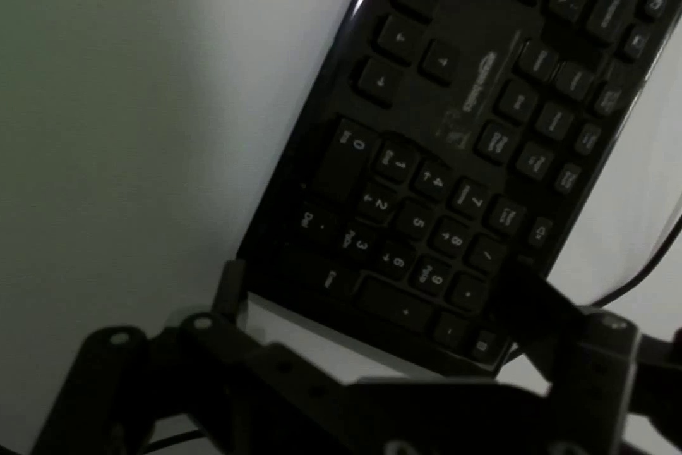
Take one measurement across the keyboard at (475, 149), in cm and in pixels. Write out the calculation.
Real span ≈ 13.4 cm
Opposite edges: (317, 77), (585, 200)
Span in pixels = sqrt((585 - 317)^2 + (200 - 77)^2) = 295 px
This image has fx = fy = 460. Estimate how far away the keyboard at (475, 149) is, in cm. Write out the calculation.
Distance from the camera = focal length * real span / span in pixels = 460 * 13.4 / 295 = 20.9 cm
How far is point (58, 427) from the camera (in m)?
0.08
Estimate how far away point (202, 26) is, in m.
0.19
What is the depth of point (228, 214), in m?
0.20
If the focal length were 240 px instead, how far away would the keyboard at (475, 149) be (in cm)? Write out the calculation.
Distance from the camera = focal length * real span / span in pixels = 240 * 13.4 / 295 = 10.9 cm
